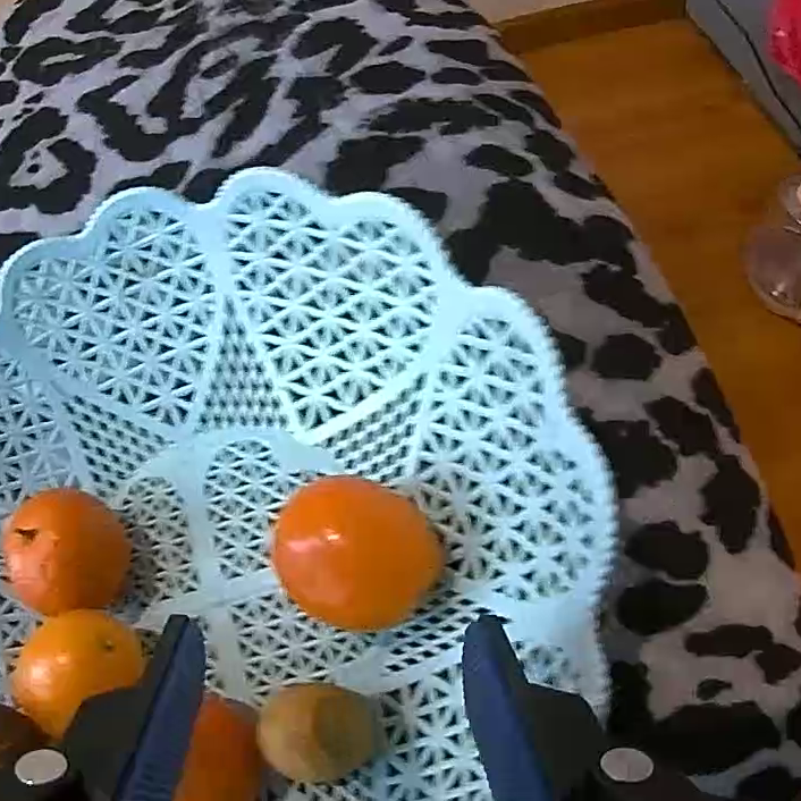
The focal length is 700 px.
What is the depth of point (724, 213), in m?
0.91
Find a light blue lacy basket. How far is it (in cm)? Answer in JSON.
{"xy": [179, 359], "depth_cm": 21.5}
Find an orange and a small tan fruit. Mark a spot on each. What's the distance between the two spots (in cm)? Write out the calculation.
Orange: at (356, 554), depth ≈ 16.2 cm
Small tan fruit: at (319, 733), depth ≈ 16.0 cm
Difference across the image ≈ 4.5 cm
Depth difference = 16.2 − 16.0 = 0.2 cm
Distance = √(difference across the image² + depth difference²) = √(4.5² + 0.2²) = 4.5 cm
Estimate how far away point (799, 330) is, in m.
0.82
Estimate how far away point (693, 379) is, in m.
0.19
